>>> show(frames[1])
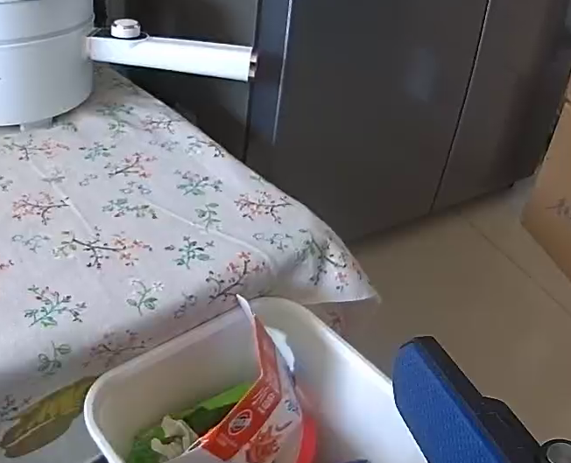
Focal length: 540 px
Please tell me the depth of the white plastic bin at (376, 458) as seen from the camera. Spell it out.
Four hundred sixty-six millimetres

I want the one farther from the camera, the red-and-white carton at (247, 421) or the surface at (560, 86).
The surface at (560, 86)

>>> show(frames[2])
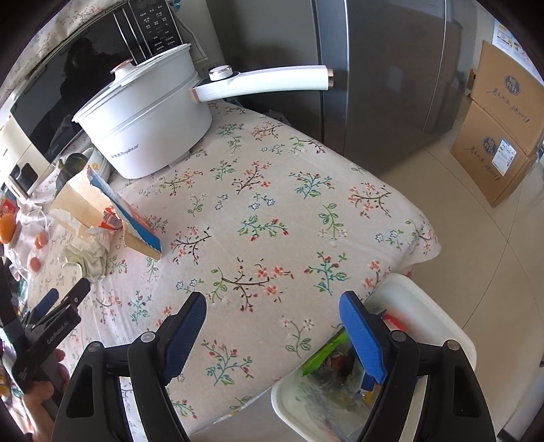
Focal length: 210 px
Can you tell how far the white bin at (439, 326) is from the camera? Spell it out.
One hundred ninety-six millimetres

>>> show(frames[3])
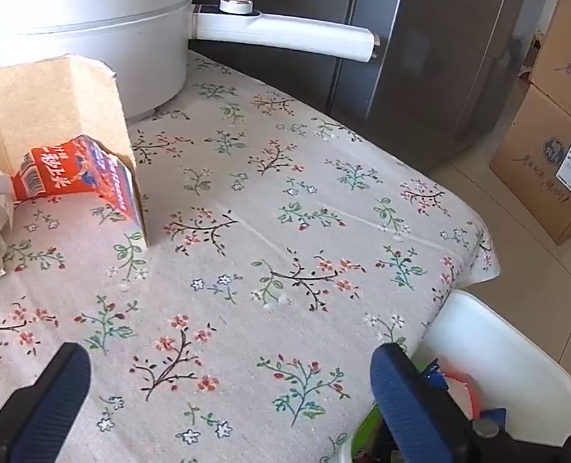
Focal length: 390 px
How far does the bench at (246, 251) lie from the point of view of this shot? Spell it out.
Two hundred eighty millimetres

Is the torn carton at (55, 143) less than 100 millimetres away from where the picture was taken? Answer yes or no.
No

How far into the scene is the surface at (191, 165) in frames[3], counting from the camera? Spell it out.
Three hundred thirty-seven millimetres

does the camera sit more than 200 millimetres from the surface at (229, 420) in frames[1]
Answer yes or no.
Yes

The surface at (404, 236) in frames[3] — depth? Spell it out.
Three hundred twenty millimetres

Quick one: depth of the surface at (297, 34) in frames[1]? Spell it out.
Six hundred twenty-six millimetres

